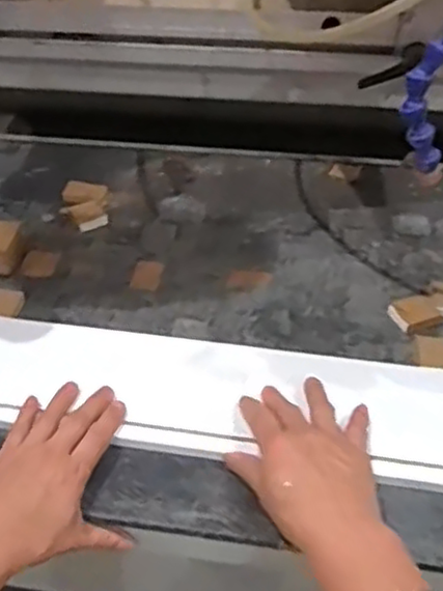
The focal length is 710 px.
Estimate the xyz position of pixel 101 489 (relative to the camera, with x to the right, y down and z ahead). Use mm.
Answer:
(-93, 147, 535)

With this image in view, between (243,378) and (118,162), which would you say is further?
(118,162)

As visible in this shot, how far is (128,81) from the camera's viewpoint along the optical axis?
0.878 metres

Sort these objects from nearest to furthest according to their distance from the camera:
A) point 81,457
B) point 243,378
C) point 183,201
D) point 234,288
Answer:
point 81,457
point 243,378
point 234,288
point 183,201

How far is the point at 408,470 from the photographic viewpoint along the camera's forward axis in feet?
1.845

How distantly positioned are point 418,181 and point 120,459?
53.3 cm

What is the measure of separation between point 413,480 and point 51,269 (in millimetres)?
407

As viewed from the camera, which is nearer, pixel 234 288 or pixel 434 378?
pixel 434 378

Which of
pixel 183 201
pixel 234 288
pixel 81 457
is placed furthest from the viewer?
pixel 183 201

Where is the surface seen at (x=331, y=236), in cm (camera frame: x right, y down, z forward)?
(11.9, -6.6, 80.1)

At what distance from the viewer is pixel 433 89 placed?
2.771 ft

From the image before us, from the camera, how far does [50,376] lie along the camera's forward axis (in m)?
0.591

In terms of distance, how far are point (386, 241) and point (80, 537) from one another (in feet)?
1.511

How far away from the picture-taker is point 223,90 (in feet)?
2.851

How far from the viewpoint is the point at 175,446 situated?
0.570 meters

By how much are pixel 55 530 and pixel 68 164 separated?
531 millimetres

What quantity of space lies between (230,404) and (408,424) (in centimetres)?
14.1

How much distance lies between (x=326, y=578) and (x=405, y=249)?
0.430 metres

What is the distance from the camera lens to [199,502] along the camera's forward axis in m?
0.535

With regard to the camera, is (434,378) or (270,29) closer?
(434,378)

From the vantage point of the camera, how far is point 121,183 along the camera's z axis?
856mm

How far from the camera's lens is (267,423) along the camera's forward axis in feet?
1.744

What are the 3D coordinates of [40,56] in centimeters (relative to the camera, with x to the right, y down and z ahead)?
(-22.4, -29.7, 84.8)
